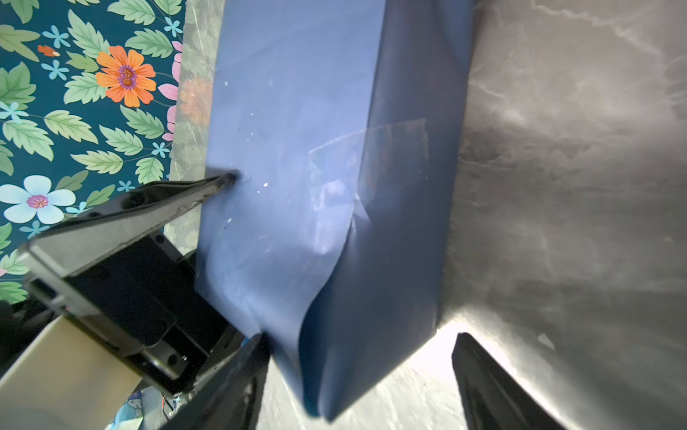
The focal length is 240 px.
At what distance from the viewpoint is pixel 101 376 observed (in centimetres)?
12.8

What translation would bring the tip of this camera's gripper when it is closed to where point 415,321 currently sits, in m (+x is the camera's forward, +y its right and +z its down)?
(0.019, 0.027, 0.000)

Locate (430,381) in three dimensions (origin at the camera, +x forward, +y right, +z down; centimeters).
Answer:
(13.2, 3.9, 9.0)

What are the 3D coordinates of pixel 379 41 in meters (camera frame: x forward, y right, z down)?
(0.074, 0.006, -0.048)

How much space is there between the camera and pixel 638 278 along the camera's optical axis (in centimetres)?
8.5

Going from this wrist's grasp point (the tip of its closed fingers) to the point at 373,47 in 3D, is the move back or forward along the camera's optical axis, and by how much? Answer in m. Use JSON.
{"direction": "back", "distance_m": 0.020}

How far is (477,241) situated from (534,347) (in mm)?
47

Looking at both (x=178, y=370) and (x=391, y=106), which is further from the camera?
(x=178, y=370)

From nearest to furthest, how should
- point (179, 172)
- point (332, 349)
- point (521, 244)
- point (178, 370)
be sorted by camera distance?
1. point (332, 349)
2. point (521, 244)
3. point (178, 370)
4. point (179, 172)

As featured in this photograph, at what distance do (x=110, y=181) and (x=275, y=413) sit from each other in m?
0.594

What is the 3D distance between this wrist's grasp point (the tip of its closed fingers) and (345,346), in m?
0.016

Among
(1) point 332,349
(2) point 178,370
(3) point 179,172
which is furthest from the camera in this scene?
(3) point 179,172

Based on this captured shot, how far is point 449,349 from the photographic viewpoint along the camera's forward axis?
0.412ft

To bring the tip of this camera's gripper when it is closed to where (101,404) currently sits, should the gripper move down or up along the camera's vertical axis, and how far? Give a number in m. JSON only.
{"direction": "down", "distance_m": 0.045}

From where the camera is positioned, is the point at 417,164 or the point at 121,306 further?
the point at 121,306

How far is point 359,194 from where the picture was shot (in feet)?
0.249

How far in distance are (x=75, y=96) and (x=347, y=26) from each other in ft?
2.207

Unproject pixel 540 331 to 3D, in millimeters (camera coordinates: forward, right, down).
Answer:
(102, 76, 49)

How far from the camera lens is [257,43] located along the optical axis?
0.116 metres

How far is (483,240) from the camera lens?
0.384 feet

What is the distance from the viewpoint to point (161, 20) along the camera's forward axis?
0.514 metres

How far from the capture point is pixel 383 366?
3.88 inches

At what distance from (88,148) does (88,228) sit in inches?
22.96

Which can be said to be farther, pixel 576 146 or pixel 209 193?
pixel 209 193

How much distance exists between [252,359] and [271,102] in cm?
9.7

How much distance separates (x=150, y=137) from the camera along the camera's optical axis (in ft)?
1.795

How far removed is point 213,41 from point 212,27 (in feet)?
0.080
